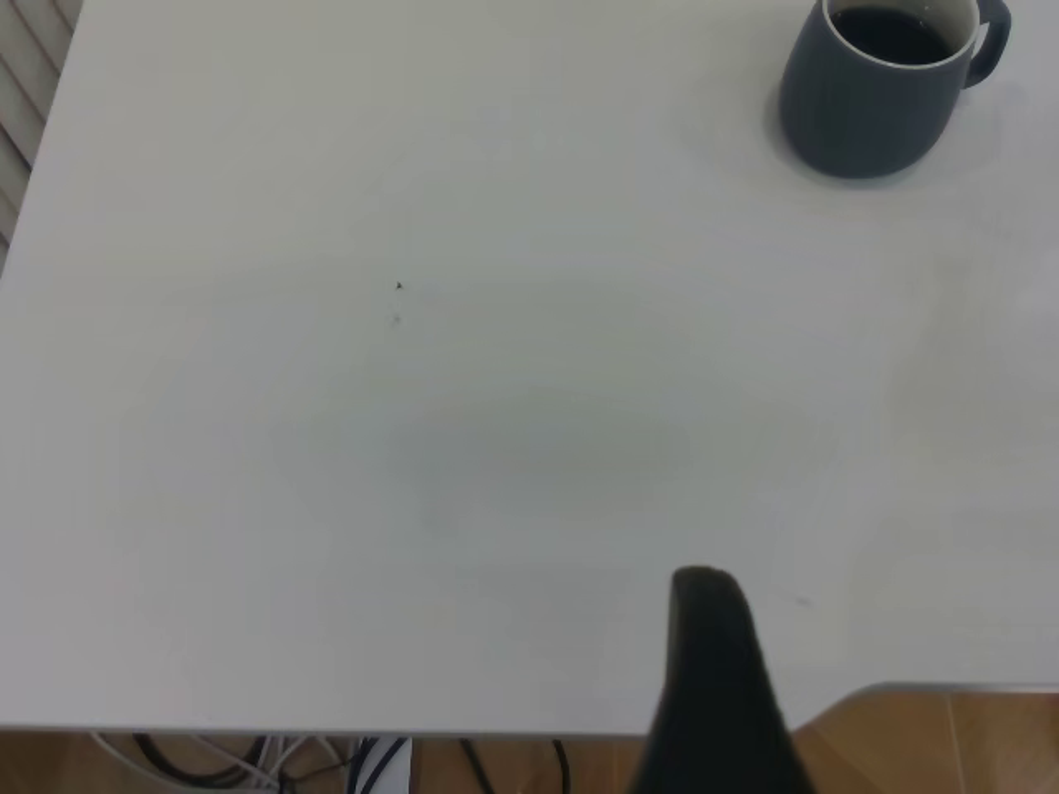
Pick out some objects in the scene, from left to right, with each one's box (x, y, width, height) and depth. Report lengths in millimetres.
- white radiator: [0, 0, 83, 268], 657 mm
- dark gray mug: [779, 0, 232, 177], 528 mm

